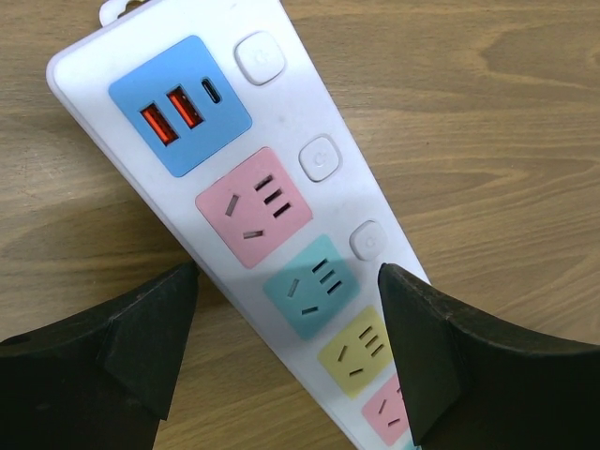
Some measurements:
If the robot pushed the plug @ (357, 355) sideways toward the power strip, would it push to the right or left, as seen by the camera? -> left
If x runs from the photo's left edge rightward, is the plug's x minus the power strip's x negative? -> no
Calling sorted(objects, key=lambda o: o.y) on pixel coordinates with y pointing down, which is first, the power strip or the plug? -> the power strip
